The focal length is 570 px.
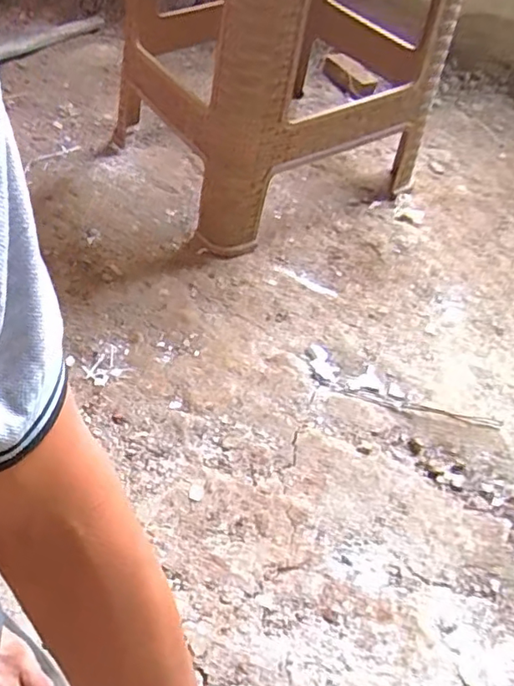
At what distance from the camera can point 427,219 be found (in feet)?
3.042

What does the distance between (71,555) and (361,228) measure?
2.407 feet

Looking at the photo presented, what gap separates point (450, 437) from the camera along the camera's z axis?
0.700 m

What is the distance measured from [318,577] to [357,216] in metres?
0.545

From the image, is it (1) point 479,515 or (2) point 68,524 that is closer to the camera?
(2) point 68,524

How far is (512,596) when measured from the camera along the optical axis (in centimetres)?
61.0

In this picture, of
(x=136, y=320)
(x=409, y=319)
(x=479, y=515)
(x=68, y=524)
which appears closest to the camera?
(x=68, y=524)

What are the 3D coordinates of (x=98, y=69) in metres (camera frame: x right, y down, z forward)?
(-0.333, -0.542, 1.106)

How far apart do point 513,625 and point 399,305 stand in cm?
39.2

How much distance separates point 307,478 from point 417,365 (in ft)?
0.727

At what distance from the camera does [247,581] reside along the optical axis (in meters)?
0.546

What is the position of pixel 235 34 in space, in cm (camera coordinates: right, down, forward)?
(-3.6, -32.7, 62.9)

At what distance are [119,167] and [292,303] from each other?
15.12 inches

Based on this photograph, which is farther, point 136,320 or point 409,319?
point 409,319

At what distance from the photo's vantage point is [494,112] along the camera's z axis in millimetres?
1224

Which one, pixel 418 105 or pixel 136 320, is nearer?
pixel 136 320

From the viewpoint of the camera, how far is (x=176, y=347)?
2.282ft

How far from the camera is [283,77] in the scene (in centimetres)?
66.2

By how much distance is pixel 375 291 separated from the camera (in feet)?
2.712

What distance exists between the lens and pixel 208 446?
0.618 m

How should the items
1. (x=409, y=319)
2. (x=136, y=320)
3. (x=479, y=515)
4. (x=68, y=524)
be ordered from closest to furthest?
(x=68, y=524) < (x=479, y=515) < (x=136, y=320) < (x=409, y=319)

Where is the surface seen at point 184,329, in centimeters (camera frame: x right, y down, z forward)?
(-10.3, -1.6, 71.1)

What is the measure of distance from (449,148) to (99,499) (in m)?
0.992
